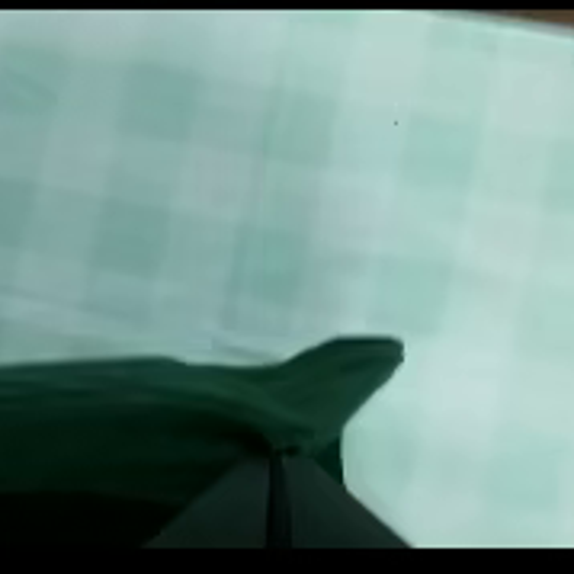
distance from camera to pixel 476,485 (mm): 400
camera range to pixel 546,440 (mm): 403
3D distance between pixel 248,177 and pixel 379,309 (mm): 109
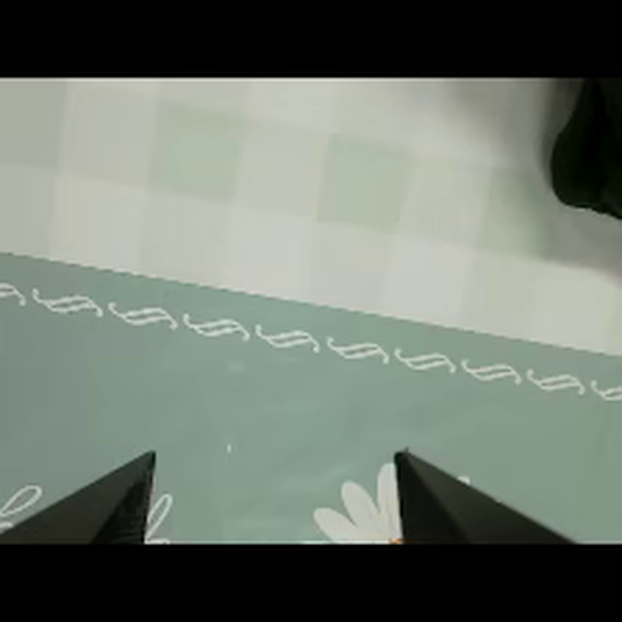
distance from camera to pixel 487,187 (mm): 318
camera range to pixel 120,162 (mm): 298
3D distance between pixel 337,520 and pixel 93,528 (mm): 224
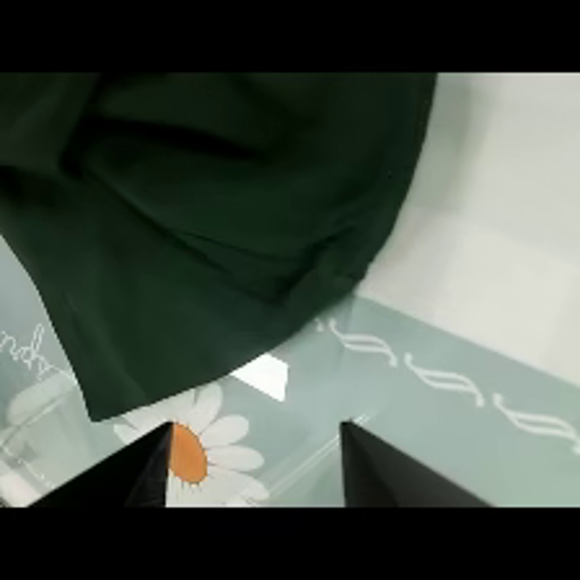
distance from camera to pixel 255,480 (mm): 326
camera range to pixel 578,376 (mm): 198
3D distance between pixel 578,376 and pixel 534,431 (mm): 27
